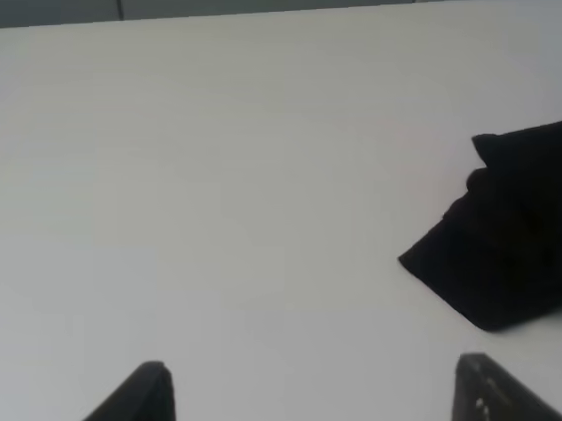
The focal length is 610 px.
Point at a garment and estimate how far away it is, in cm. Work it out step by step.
Location: (514, 250)
Edge pixels: (490, 135), (531, 317)
Size in the image = sqrt((531 - 490)^2 + (317 - 135)^2) = 187 px
Actual size ≈ 13.2 cm
Distance = focal length * actual size / size in the image = 610 * 13.2 / 187 = 43.1 cm
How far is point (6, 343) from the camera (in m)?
0.384
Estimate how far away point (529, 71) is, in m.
0.616
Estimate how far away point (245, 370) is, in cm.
38.2
